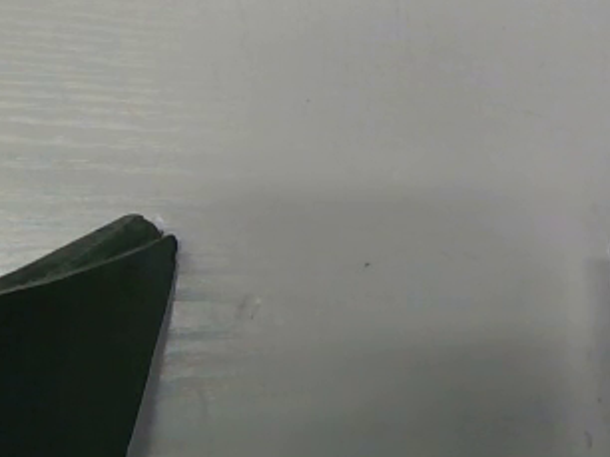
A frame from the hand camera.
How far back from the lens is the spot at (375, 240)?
16.1 cm
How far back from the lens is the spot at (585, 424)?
15.7 cm
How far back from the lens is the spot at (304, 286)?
15.8 cm
